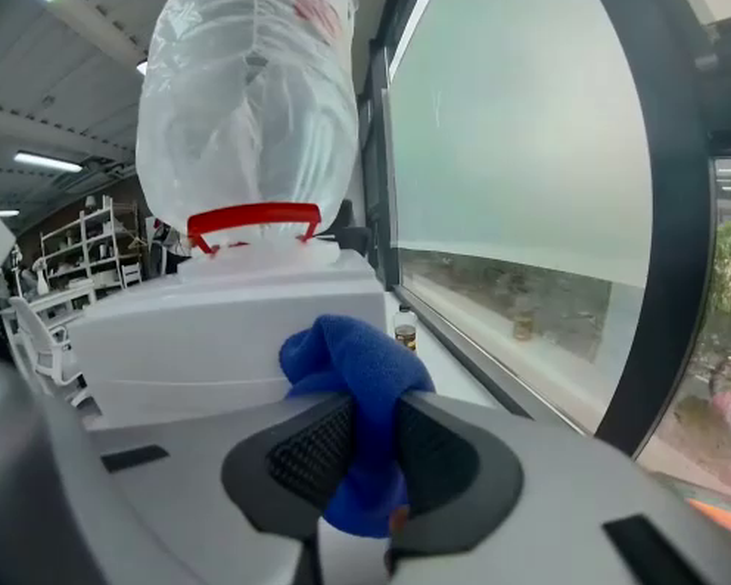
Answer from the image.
Could you check if point (348, 367) is closer to the camera than 20 cm? -> yes
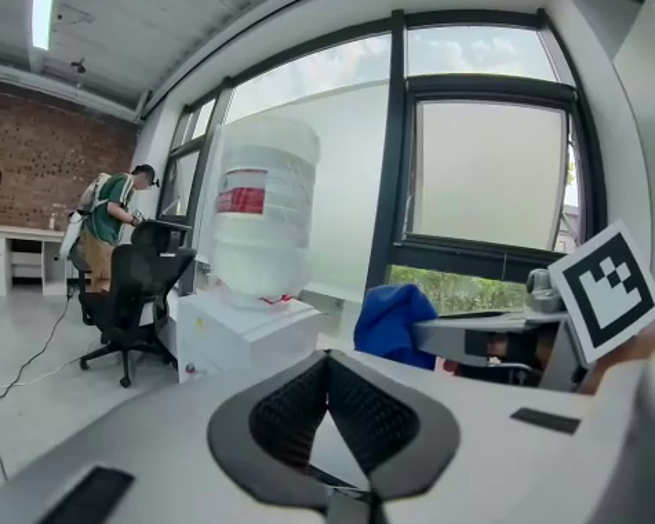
Could you check if point (328, 357) is closer to the camera than 18 cm? -> yes
